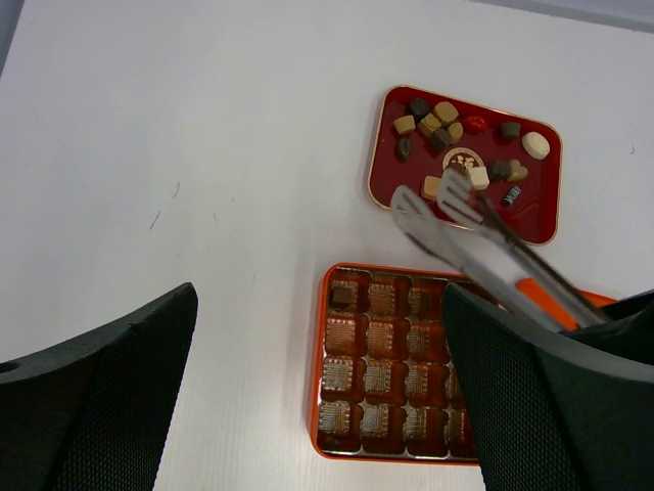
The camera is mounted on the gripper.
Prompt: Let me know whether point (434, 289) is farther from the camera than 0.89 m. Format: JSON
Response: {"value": false}

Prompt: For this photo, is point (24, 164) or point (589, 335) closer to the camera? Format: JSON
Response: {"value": "point (589, 335)"}

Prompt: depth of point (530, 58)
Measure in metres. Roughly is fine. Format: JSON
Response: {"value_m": 0.55}

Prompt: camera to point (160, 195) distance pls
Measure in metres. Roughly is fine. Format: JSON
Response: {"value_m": 0.45}

